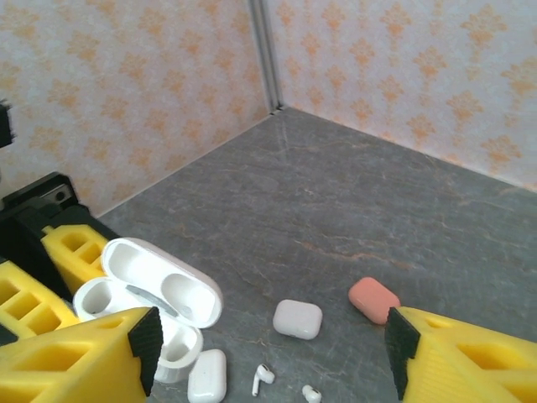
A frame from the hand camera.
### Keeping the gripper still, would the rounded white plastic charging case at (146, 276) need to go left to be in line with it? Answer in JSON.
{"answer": false}

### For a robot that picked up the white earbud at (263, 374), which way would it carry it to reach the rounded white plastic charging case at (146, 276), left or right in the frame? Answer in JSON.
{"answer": "left"}

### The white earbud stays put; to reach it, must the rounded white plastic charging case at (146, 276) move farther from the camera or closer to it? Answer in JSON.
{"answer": "farther"}

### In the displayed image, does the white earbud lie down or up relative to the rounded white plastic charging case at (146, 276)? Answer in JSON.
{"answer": "down"}

